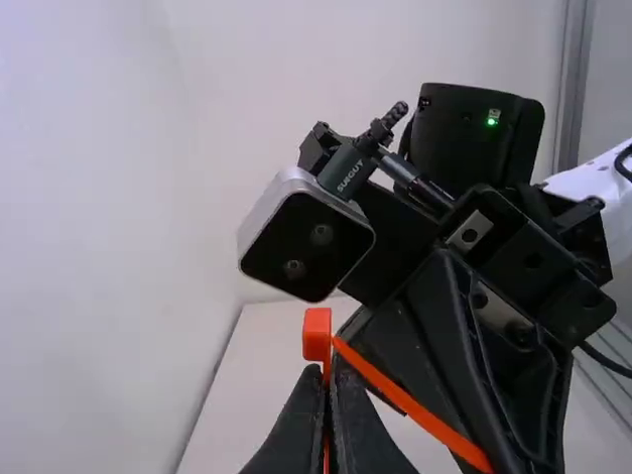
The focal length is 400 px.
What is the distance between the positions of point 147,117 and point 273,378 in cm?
53.9

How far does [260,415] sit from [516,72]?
84.2cm

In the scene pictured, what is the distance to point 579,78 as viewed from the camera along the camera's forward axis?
0.763m

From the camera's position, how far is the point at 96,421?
0.476 meters

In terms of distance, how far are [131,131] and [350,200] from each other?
600mm

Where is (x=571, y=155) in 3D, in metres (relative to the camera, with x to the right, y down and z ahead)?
(0.545, -0.173, 0.819)

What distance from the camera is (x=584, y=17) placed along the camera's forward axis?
0.725 meters

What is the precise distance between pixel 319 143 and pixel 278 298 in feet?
3.007

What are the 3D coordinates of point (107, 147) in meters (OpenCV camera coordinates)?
(-0.303, -0.129, 0.576)

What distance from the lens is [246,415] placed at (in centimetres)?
69.2

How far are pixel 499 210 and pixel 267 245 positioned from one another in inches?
3.57

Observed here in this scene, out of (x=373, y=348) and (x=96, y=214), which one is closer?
(x=373, y=348)

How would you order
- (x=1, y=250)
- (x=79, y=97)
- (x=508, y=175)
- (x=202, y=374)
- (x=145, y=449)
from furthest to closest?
1. (x=202, y=374)
2. (x=145, y=449)
3. (x=79, y=97)
4. (x=1, y=250)
5. (x=508, y=175)

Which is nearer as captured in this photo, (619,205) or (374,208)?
(374,208)

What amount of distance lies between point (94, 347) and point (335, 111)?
2.094 ft

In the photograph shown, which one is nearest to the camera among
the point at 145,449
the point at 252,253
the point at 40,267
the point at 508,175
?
the point at 252,253

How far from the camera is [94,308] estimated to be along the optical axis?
0.500 metres

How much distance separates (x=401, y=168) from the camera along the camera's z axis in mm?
185

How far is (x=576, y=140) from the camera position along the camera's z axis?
2.649 ft

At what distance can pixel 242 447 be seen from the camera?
2.070 feet

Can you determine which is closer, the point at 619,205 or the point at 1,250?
the point at 619,205

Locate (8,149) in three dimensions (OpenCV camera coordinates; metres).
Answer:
(-0.319, -0.090, 0.413)

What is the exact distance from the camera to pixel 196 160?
2.938 feet
